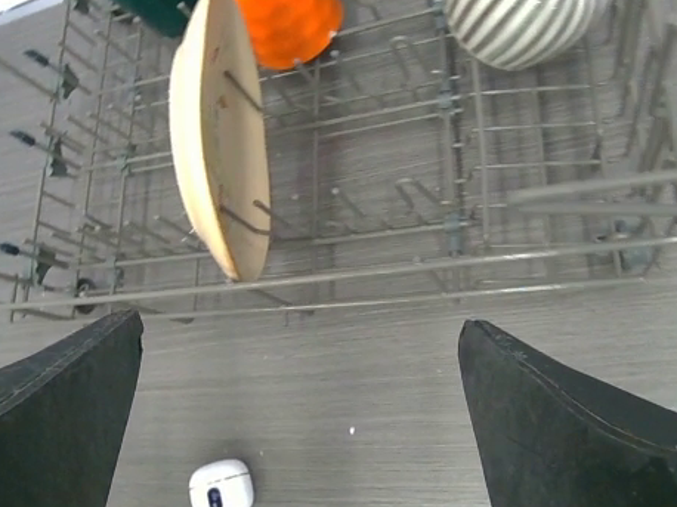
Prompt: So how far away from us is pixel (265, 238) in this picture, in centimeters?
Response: 45.0

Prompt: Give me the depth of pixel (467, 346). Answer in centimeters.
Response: 14.6

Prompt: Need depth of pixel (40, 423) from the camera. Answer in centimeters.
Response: 9.3

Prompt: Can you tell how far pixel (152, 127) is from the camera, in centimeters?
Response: 57.7

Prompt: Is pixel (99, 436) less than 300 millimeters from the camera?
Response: yes

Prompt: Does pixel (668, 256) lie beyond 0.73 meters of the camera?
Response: no

